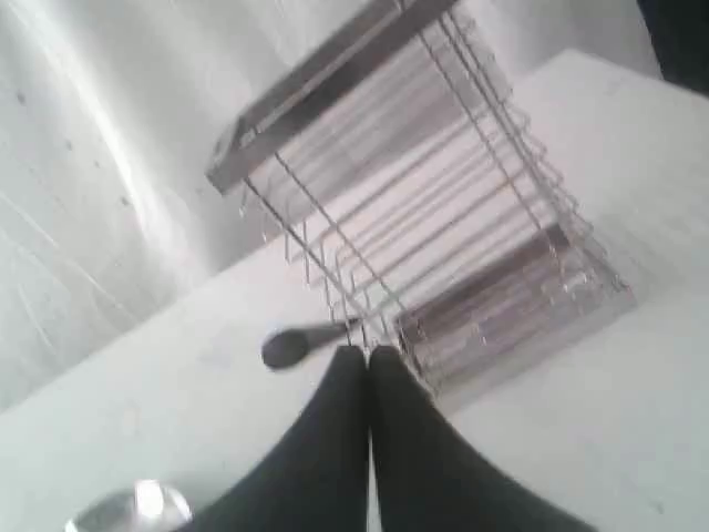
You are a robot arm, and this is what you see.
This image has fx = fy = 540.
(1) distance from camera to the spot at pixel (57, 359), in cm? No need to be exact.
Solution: ~95 centimeters
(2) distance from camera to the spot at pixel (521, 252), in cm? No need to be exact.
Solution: ~46 centimeters
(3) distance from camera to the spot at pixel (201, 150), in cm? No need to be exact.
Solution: ~79 centimeters
